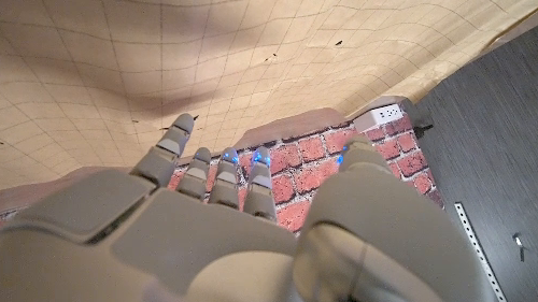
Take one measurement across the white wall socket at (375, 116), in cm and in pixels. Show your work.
Real size ~ 16.0 cm
Endpoints: (354, 124), (400, 109)
Apparent size = sqrt((400 - 354)**2 + (124 - 109)**2) = 48 px
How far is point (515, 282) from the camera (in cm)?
142.8
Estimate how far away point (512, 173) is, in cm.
137.3
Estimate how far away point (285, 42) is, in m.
0.211
